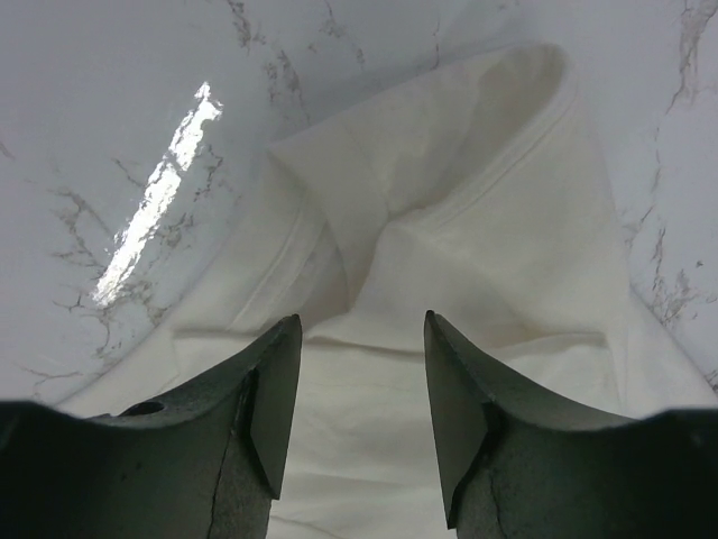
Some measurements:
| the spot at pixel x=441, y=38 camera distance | 5.8 in |
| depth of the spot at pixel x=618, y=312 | 7.1 in |
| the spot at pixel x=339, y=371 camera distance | 6.8 in |
